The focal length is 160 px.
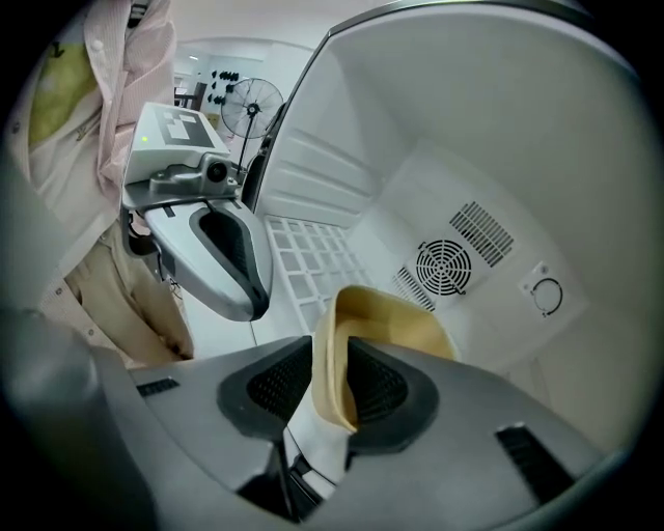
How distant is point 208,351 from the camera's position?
0.235m

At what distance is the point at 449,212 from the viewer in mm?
194

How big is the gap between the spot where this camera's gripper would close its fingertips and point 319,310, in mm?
50

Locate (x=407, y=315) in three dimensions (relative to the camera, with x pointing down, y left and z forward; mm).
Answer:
(58, -81, 157)

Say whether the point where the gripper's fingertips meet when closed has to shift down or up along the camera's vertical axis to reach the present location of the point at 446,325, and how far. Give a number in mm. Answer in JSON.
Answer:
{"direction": "down", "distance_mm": 42}

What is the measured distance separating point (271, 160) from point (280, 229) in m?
0.092

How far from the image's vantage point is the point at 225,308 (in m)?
0.082

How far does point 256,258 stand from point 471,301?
0.265 metres

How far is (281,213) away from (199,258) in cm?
16.5

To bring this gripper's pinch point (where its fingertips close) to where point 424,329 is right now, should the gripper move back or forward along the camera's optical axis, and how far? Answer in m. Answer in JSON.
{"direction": "forward", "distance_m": 0.048}

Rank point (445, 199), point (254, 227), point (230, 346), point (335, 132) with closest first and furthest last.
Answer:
point (254, 227) < point (335, 132) < point (445, 199) < point (230, 346)

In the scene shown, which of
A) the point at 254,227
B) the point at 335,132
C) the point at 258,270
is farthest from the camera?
the point at 335,132

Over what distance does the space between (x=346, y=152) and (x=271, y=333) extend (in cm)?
33.4

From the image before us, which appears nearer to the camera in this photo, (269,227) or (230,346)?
(269,227)

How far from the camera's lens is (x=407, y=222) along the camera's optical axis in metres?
0.247

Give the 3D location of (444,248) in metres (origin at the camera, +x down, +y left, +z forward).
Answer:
(-0.021, -0.164, 0.201)

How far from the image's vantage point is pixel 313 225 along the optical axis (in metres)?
0.267

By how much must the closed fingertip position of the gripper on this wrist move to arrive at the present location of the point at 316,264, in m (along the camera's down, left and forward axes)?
(-0.050, 0.014, 0.095)

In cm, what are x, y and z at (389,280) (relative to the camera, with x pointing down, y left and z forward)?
(3.4, -10.6, 28.3)

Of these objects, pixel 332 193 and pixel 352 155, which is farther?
pixel 332 193

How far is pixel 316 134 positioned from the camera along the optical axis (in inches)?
6.15

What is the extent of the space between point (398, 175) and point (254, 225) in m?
0.251

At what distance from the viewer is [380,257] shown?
29.5 cm

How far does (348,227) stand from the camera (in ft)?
1.064

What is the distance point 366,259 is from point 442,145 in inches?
9.61

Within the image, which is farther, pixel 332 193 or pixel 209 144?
pixel 332 193

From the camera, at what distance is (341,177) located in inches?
8.73
